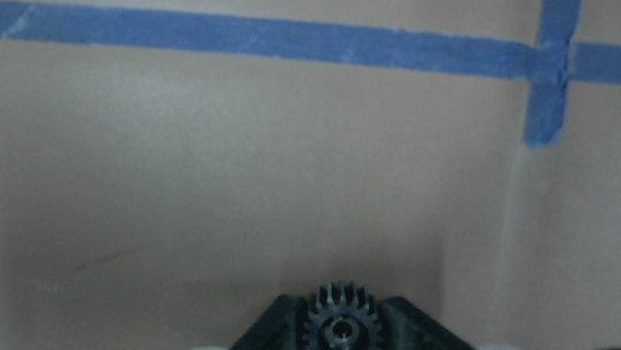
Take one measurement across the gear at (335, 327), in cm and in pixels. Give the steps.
True span ≈ 2.0 cm
Opposite edges: (305, 327), (380, 327)
Apparent span = 380 − 305 = 75 px
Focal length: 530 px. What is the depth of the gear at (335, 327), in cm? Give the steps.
Depth = focal length × true span ÷ apparent span = 530 × 2.0 ÷ 75 = 14.1 cm
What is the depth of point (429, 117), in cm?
14.0
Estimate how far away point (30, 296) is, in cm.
15.0
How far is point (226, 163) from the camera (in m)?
0.143
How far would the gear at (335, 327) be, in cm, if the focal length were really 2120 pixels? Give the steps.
Depth = focal length × true span ÷ apparent span = 2120 × 2.0 ÷ 75 = 56.5 cm
